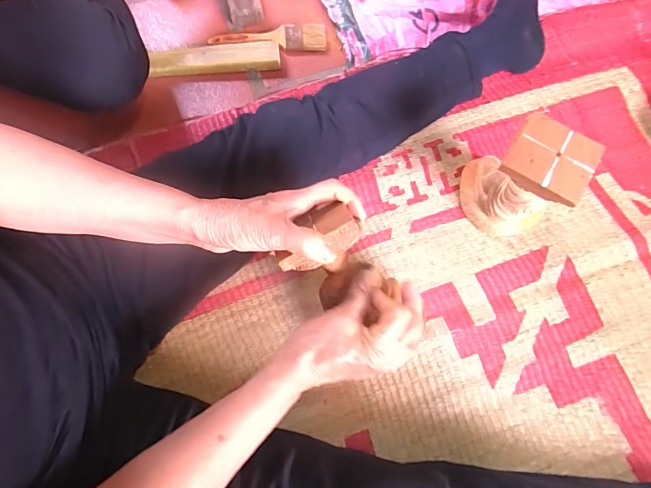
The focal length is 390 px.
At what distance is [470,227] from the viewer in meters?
0.530

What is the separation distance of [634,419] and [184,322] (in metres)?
0.551

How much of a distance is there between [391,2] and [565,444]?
664mm

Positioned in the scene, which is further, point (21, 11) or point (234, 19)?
point (234, 19)

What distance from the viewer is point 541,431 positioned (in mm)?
460

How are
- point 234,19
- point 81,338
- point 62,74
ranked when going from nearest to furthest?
point 81,338
point 62,74
point 234,19

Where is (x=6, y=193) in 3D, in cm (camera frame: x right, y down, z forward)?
(-24.3, -3.8, 30.0)

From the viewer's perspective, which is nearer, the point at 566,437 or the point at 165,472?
the point at 165,472

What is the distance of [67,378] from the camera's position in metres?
0.311

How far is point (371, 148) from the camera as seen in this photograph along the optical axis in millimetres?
503

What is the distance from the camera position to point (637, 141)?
1.842 feet

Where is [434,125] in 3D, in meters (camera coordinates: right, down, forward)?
(0.157, -0.171, 0.567)

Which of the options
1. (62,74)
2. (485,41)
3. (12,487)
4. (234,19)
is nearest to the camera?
(12,487)

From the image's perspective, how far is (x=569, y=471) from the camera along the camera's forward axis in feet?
1.458

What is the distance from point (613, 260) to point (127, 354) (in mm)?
602

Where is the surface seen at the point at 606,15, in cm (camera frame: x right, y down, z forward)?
(43.4, -35.3, 60.7)

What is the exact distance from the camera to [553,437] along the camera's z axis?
1.499ft

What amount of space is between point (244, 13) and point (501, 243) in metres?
0.506

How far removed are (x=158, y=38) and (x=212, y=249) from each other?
45.2 cm

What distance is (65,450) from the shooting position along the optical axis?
29.8cm

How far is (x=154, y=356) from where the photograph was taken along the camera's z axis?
1.585 feet

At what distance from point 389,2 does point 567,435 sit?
65.6cm

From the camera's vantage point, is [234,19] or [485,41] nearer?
[485,41]
